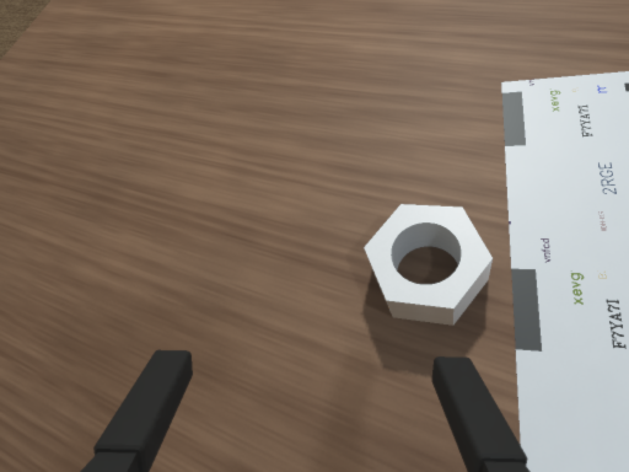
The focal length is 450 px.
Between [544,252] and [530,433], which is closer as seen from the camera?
[530,433]

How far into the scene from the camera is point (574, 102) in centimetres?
19.2

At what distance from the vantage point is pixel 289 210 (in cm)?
20.6

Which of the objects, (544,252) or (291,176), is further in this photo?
(291,176)

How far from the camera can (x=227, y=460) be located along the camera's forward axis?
0.16 meters

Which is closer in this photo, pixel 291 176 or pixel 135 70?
pixel 291 176

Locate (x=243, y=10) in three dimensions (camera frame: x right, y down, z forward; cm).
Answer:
(-4.5, -14.5, 28.6)

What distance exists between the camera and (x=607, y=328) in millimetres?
150

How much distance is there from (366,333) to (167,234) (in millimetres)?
111

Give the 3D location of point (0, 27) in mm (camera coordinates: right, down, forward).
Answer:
(-1502, -996, 2133)

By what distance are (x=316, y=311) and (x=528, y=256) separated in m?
0.08

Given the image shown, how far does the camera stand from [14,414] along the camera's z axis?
0.642 ft

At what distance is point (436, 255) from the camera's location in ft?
0.58

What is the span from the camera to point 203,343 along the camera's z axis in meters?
0.19

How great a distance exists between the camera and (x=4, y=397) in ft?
0.66

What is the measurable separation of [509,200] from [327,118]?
0.10 metres

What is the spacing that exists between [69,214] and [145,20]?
0.510ft
